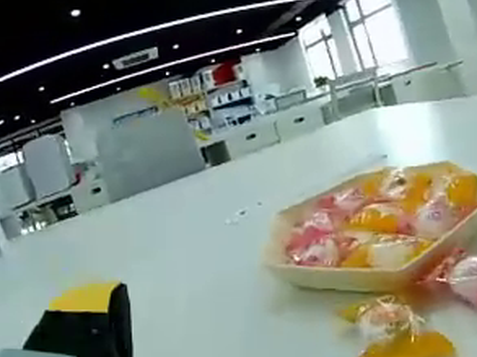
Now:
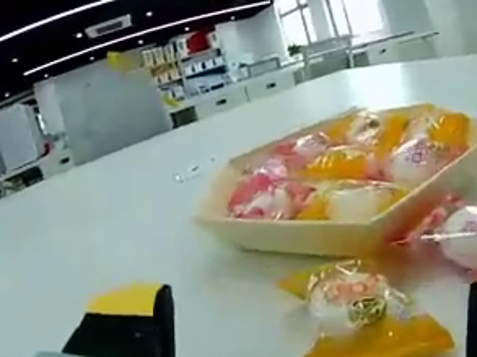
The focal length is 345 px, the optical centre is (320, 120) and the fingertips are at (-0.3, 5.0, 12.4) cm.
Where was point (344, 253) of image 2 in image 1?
[382, 289]
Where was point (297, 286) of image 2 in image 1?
[349, 314]
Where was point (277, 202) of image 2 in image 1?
[327, 251]
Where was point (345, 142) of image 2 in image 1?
[379, 199]
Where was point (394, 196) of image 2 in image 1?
[419, 248]
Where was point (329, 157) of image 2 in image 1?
[367, 213]
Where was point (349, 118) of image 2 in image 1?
[380, 174]
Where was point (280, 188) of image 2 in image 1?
[329, 239]
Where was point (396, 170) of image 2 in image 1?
[420, 225]
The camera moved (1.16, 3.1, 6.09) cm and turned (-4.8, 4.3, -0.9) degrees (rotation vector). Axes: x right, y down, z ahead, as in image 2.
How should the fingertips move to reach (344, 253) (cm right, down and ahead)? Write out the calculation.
Match in image 1: (382, 289)
Lens distortion: too large to triangulate
Depth by eye ≈ 15.9 cm
Right of the camera ≈ 1.2 cm
Down from the camera ≈ 6.4 cm
From the fingertips = (right, down, depth) − fingertips = (1.2, 6.4, 15.9) − (-0.3, 5.0, 12.4) = (1.5, 1.4, 3.5) cm
Would the fingertips close on that exact spot? no
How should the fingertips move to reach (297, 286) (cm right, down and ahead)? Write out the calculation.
Match in image 1: (349, 314)
Lens distortion: too large to triangulate
Depth by eye ≈ 13.4 cm
Right of the camera ≈ -1.0 cm
Down from the camera ≈ 7.0 cm
From the fingertips = (right, down, depth) − fingertips = (-1.0, 7.0, 13.4) − (-0.3, 5.0, 12.4) = (-0.7, 2.0, 1.0) cm
Would the fingertips close on that exact spot? no
